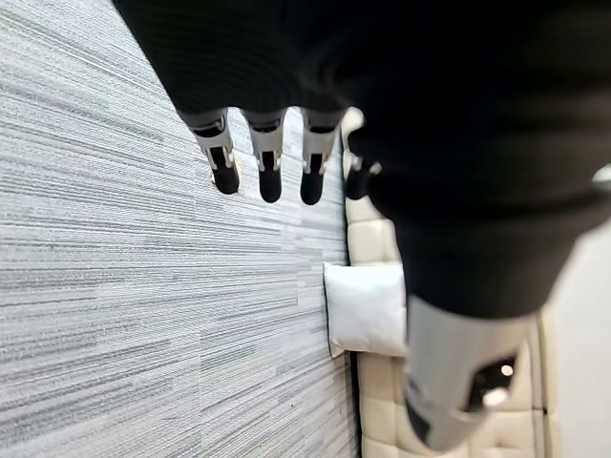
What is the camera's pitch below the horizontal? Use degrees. 35
